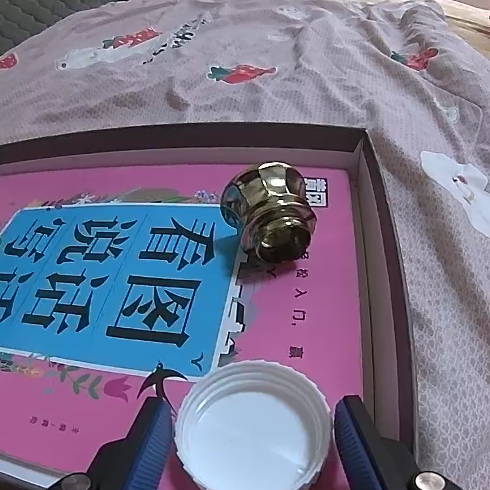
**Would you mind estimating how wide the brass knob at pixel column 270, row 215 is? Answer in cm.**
3.7 cm

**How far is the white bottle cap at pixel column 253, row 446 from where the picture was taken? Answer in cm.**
12.2 cm

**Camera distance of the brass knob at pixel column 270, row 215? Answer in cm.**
17.2 cm

